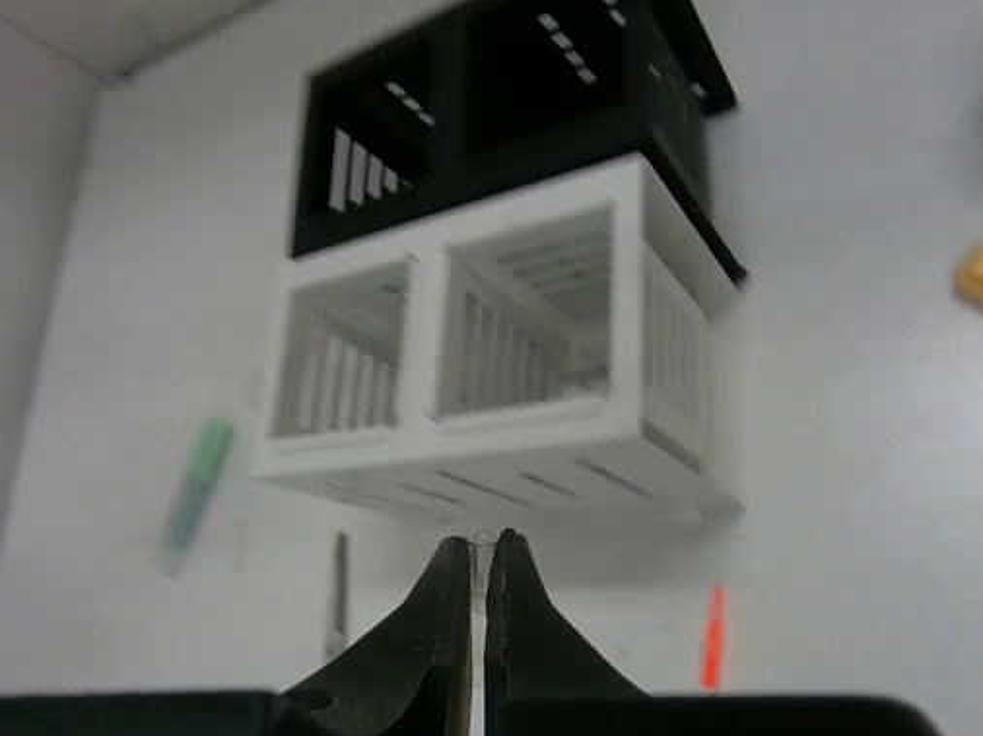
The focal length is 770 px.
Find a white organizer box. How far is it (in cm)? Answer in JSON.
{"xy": [515, 356], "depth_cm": 35.3}
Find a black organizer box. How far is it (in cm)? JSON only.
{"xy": [537, 80], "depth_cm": 37.5}
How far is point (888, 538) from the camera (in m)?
0.321
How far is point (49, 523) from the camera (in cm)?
66.9
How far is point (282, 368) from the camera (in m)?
0.353
